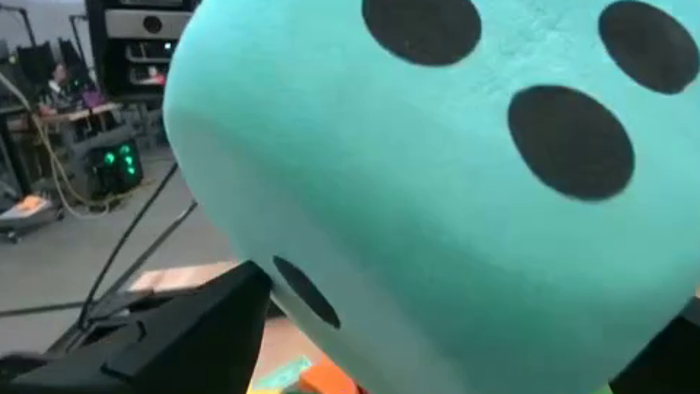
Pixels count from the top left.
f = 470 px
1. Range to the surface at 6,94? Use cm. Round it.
Close to 377cm.
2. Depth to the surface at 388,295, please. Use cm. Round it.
The surface at 388,295 sits about 6cm away.
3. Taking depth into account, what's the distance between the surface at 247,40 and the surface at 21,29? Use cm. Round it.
~524cm
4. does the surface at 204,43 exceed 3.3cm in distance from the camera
Yes.
